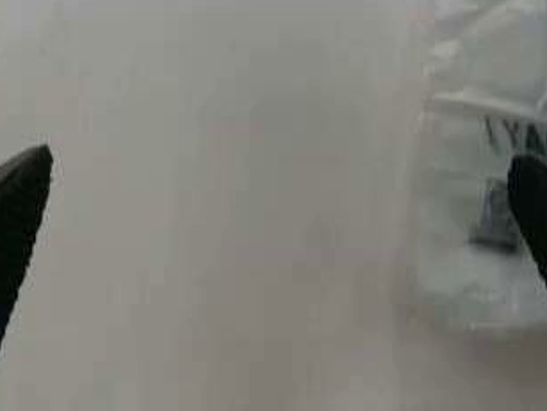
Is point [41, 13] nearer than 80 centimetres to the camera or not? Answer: Yep
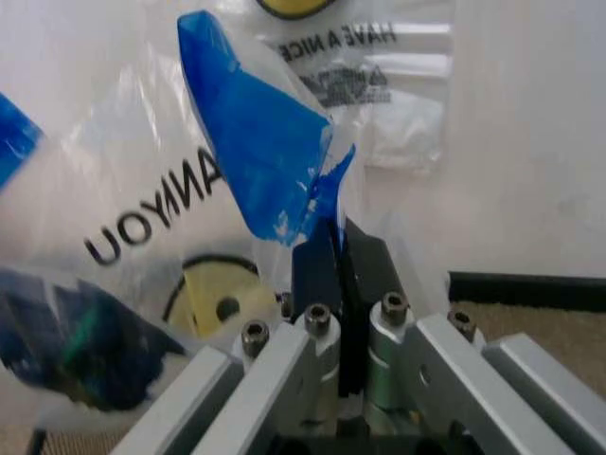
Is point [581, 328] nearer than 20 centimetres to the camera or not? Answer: Nope
